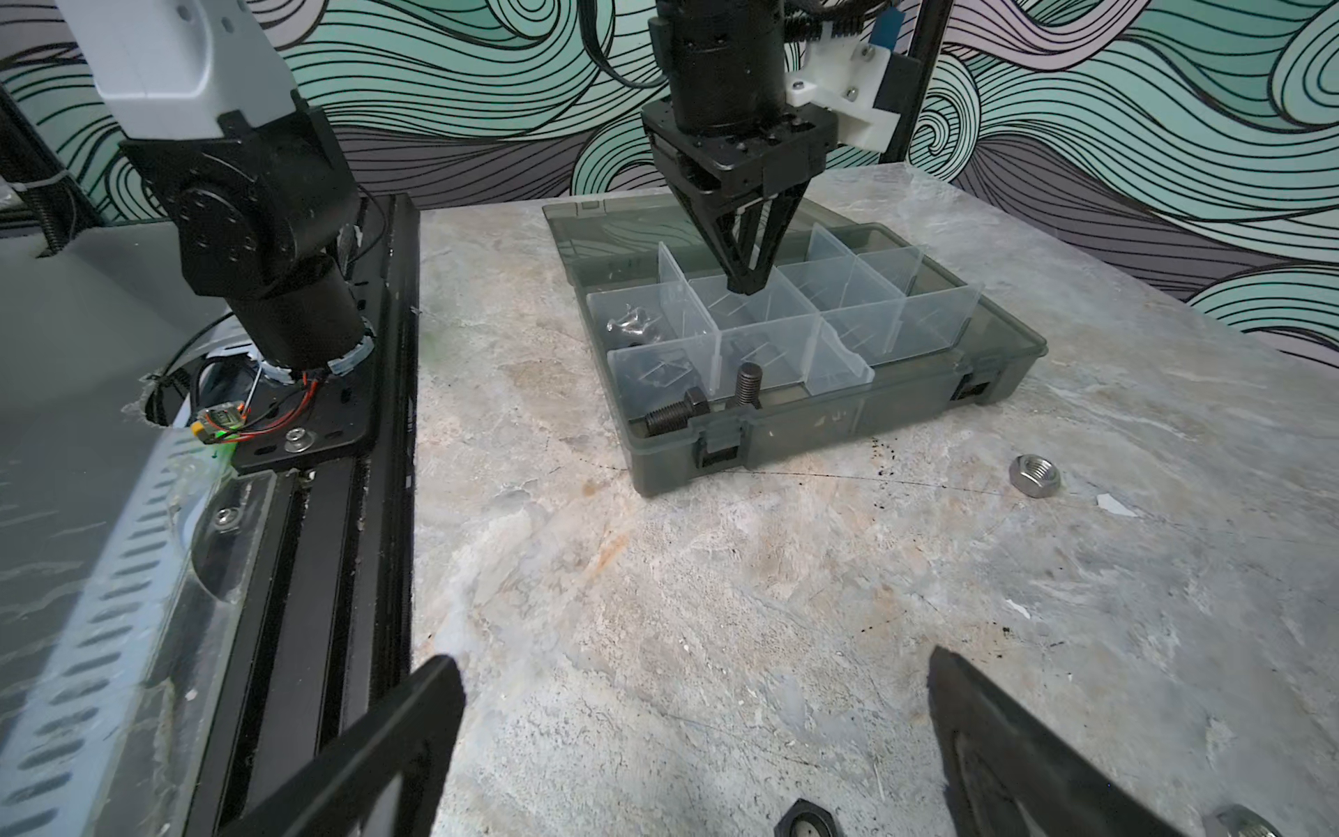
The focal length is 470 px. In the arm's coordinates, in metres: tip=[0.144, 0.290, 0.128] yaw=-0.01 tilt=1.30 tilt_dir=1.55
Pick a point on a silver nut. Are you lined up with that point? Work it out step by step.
Silver nut: at (1034, 475)
Going straight down, the gripper lands at: (661, 815)
Offset right in the image ~ 0.224 m
Offset up in the image ~ 0.153 m
Image right, in the arm's axes = (cos(yaw), sin(yaw)) = (cos(-0.01), sin(-0.01)) = (1.000, -0.010)
Image up, in the arm's axes = (-sin(yaw), cos(yaw)) = (0.010, 1.000)
Move = offset right * image right + offset up * image up = 0.224 * (1.000, -0.010) + 0.153 * (0.010, 1.000) = (0.226, 0.151) m
New position = tip + move = (0.144, 0.290) + (0.226, 0.151) = (0.370, 0.441) m
Distance to move = sqrt(0.226**2 + 0.151**2) = 0.272 m
Lined up (within 0.02 m)? 0.272 >= 0.02, so no
